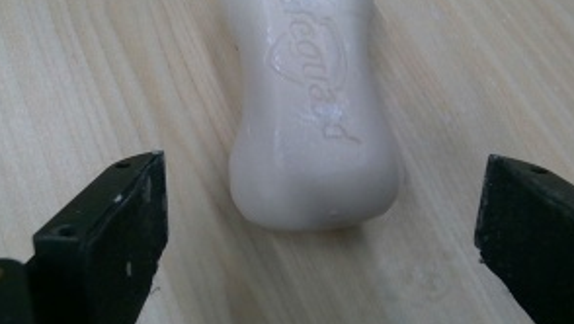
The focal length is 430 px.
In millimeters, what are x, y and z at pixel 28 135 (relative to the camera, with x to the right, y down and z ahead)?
(-85, -9, 138)

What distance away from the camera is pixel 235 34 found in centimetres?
13.1

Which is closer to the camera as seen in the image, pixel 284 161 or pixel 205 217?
pixel 284 161

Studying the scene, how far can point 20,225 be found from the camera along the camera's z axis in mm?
132

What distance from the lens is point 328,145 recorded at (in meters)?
0.12

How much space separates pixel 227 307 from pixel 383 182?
0.06m

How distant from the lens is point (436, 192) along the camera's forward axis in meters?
0.15

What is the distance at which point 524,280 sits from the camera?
0.08 m

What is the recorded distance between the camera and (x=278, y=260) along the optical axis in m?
0.14

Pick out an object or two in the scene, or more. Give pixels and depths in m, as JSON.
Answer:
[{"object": "soap bar", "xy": [311, 77], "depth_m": 0.119}]

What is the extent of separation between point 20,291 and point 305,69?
0.285ft

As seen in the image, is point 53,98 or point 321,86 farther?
point 53,98

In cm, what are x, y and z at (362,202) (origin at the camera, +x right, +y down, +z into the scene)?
(2.1, 1.1, 12.0)

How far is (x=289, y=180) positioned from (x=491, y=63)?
0.324 feet

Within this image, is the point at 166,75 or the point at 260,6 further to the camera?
the point at 166,75

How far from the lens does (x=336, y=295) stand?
0.14 m

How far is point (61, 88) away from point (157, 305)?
0.08m

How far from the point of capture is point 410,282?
14.2cm
